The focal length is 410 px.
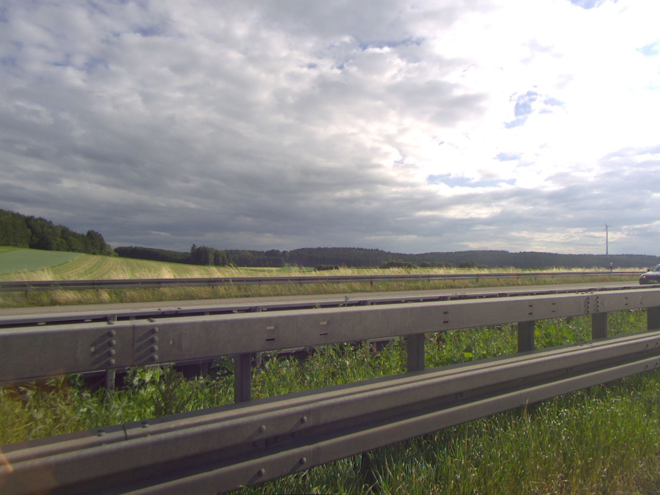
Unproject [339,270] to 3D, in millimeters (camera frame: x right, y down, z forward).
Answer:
(460, 1084, 20047)

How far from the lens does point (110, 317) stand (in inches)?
383

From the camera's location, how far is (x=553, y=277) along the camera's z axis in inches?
1125

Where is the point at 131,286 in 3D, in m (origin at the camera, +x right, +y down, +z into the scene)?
(-7.20, 1.35, 14.40)

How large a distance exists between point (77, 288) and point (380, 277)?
42.8ft

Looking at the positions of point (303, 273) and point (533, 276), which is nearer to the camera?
point (303, 273)

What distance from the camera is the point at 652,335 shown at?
4.15 metres

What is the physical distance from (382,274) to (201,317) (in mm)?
11915

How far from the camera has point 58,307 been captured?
36.7 ft

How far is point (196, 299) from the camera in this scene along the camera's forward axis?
13.7 metres

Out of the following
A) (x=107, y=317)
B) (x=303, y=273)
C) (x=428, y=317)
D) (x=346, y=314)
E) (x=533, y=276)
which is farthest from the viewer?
(x=533, y=276)

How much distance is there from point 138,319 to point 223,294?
5.97 meters

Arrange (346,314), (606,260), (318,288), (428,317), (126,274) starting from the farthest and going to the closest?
(606,260) → (318,288) → (126,274) → (428,317) → (346,314)

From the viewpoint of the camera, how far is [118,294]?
45.1 feet

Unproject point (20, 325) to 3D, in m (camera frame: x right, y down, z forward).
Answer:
(-6.65, 1.60, 8.41)

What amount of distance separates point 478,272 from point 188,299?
1760cm

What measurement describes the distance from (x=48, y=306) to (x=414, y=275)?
16321mm

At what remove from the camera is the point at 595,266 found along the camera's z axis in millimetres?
33429

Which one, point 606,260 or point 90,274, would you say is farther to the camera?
point 606,260

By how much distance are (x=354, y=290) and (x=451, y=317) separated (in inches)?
298

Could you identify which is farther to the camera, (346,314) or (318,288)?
(318,288)

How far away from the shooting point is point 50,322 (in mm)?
8910

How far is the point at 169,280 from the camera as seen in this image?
14.8 meters
